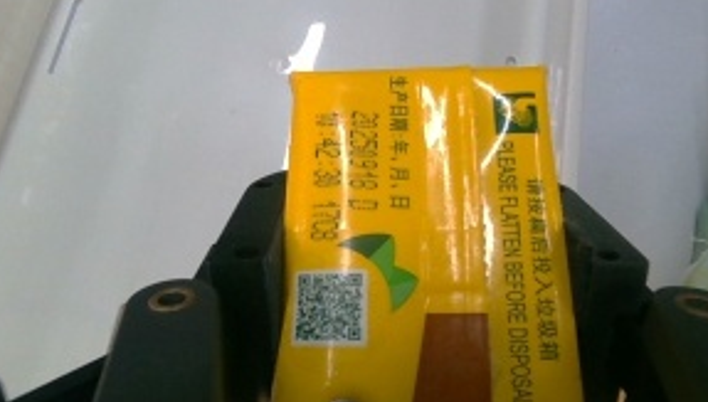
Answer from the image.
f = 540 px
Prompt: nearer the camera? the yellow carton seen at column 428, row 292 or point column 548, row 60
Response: The yellow carton seen at column 428, row 292

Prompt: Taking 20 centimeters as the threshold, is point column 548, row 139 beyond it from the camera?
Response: No

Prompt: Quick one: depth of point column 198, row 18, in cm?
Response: 21.7 centimeters

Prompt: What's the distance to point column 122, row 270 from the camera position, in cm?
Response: 18.6 centimeters

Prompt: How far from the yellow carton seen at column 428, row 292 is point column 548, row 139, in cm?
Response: 3.5 centimeters

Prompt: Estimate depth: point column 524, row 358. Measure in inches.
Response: 3.2 inches

